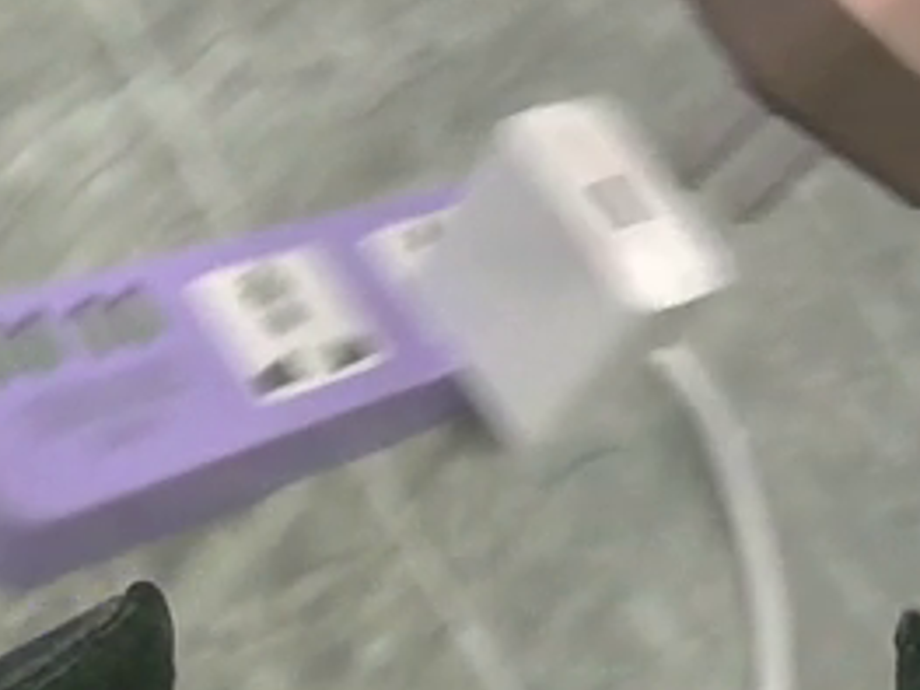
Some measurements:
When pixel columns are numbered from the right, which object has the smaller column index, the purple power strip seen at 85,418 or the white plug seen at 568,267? the white plug
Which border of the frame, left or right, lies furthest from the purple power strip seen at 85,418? right
